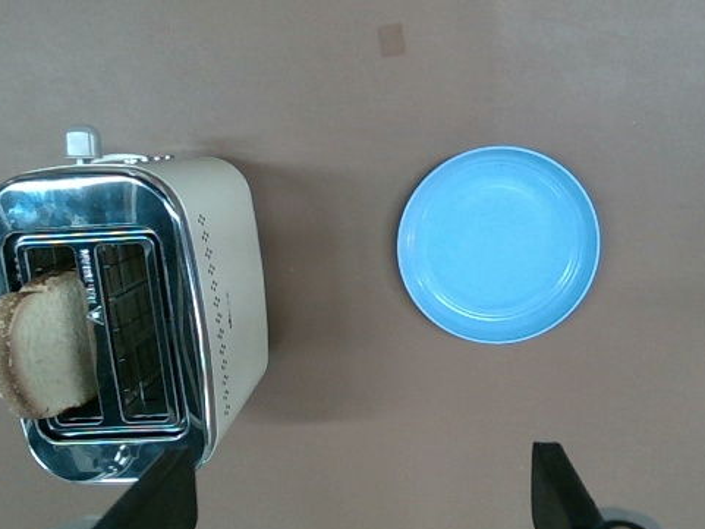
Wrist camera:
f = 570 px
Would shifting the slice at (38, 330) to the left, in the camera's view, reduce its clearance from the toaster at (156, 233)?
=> No
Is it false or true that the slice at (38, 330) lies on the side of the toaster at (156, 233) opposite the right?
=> True
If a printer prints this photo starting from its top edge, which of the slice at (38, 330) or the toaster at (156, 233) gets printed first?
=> The toaster
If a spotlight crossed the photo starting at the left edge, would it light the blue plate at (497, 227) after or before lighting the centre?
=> After
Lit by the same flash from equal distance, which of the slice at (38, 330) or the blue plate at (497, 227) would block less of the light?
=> The slice
